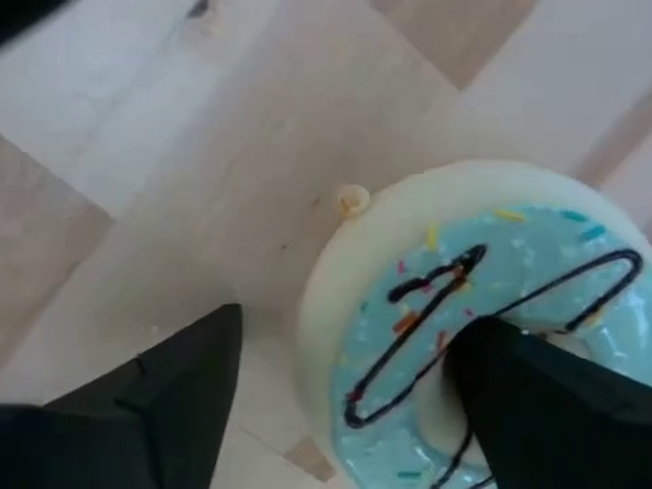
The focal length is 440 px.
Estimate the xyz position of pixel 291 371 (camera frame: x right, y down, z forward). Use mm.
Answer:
(-9, 33, 113)

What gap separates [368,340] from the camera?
0.09 metres

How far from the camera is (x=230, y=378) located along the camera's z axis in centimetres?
9.4

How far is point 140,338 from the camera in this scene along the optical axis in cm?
10.6

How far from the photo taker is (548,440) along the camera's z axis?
0.228ft

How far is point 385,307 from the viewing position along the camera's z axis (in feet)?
0.27

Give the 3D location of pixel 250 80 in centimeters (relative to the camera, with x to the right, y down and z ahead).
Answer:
(-1.7, -3.6, 9.6)

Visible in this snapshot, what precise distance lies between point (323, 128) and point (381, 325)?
4.6cm

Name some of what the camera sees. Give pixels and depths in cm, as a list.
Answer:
- cream donut (508, 272): 8.4 cm

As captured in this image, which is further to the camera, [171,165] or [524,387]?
[171,165]

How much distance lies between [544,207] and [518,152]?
0.03 metres

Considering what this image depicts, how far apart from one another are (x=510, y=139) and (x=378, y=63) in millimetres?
36

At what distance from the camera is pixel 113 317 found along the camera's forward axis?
0.10 m

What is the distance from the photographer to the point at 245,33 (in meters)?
0.09

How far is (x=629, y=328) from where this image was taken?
9.0 centimetres

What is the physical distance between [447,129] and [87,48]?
0.265ft

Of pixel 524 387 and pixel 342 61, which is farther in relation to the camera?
pixel 342 61
